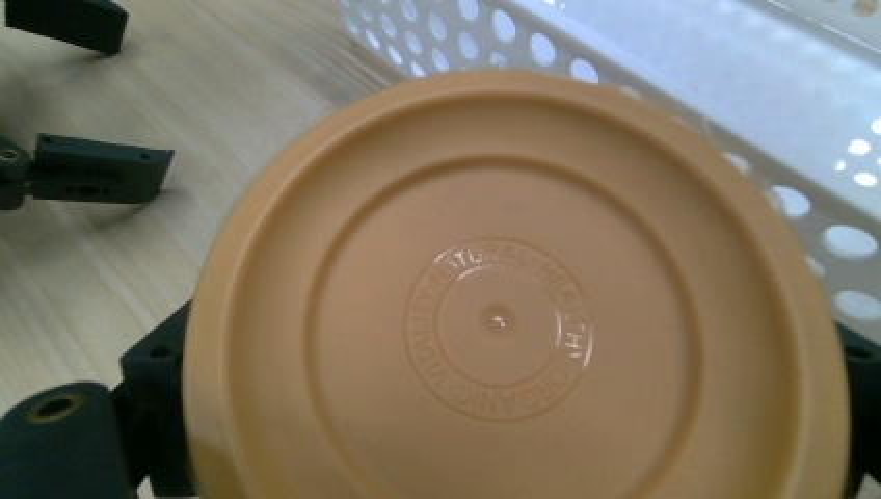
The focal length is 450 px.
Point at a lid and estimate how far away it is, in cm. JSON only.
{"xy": [510, 317], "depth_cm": 7.4}
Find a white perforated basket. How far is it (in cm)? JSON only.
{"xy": [759, 69], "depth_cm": 20.1}
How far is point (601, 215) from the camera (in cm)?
7.8
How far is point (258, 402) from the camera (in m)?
0.065
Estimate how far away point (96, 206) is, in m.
0.181
